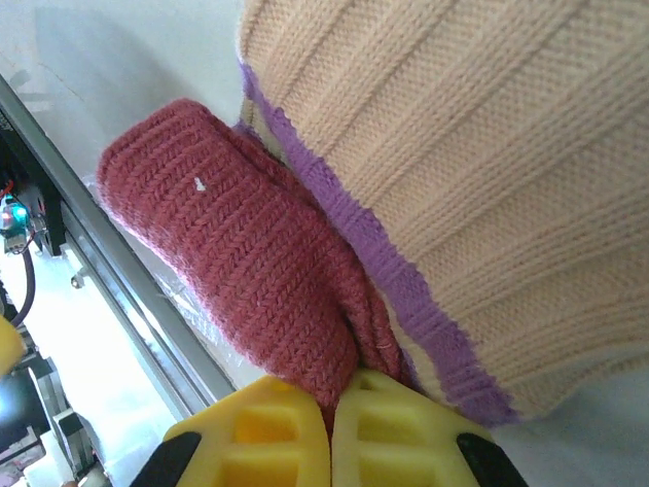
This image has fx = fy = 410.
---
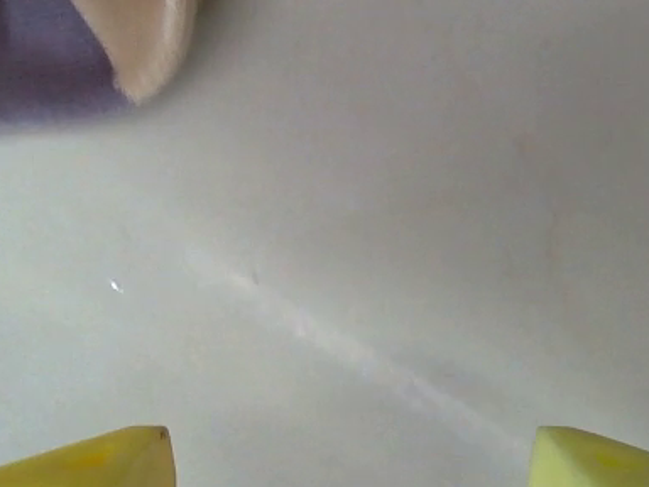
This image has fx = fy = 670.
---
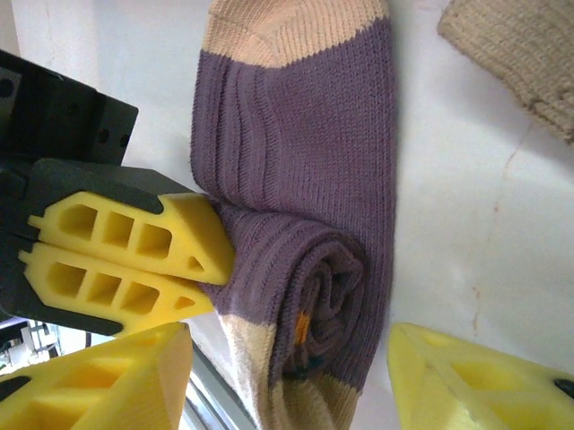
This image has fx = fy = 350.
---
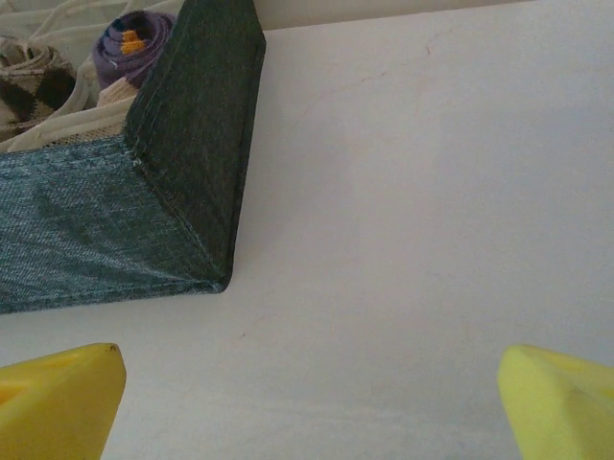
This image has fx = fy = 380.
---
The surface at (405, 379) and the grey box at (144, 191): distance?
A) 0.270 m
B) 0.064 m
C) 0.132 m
C
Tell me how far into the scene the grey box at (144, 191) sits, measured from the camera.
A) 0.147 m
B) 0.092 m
A
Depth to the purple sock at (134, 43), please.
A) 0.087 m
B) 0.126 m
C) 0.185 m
C
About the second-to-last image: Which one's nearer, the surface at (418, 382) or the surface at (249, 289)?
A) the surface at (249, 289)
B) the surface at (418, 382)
B
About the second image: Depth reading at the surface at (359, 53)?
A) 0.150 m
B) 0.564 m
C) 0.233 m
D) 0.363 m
A
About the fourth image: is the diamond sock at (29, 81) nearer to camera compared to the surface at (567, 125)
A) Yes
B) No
A
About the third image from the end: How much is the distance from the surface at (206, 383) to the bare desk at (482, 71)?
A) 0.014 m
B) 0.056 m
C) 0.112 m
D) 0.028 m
C
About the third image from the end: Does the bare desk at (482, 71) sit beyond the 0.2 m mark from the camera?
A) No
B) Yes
A
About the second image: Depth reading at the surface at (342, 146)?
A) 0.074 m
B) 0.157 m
B
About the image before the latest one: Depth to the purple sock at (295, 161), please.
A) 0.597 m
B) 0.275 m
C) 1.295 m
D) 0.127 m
D
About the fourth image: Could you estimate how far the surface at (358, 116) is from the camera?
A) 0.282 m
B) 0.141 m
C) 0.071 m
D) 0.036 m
A
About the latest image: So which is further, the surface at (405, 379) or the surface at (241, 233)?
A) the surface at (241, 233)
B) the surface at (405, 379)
A
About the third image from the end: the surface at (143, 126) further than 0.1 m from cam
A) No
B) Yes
B
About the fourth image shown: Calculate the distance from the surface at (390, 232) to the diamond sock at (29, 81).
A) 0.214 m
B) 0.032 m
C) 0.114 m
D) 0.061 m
A
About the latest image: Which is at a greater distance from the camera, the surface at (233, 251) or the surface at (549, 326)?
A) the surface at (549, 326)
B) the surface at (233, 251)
B
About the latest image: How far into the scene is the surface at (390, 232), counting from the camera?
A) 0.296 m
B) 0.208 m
B
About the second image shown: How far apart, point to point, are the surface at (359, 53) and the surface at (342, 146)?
0.022 m
